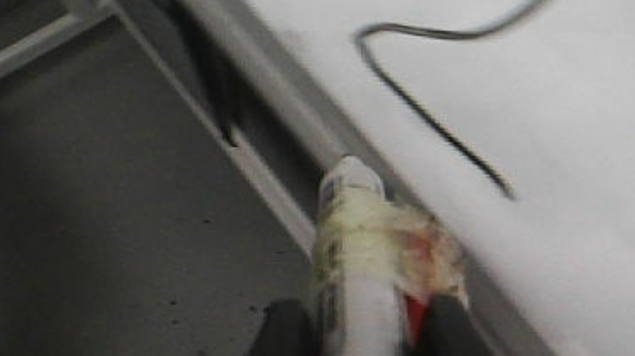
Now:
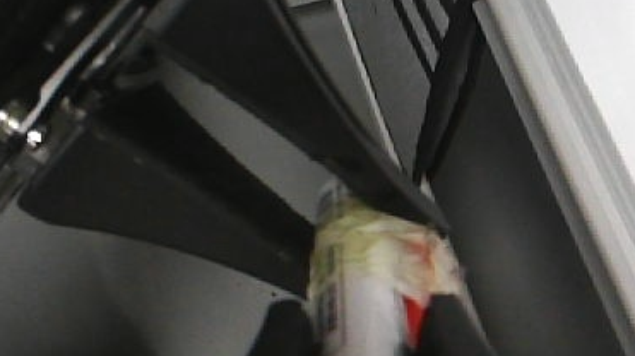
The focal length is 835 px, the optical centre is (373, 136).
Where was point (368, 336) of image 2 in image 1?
moved
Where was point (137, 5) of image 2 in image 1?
moved
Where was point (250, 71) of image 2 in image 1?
moved
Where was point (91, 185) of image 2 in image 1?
moved
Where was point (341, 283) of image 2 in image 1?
moved
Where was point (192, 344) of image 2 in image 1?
out of view
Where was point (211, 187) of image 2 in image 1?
moved
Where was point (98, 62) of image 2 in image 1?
moved
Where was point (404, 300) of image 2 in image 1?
moved
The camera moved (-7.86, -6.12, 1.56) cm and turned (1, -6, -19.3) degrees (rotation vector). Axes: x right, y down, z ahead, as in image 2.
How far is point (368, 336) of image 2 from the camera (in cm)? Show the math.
Same point in image 1: it moved, so can't triangulate
Estimated depth ≈ 10.3 cm
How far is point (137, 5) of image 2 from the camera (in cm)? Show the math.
Same point in image 1: it moved, so can't triangulate
Estimated depth ≈ 14.0 cm
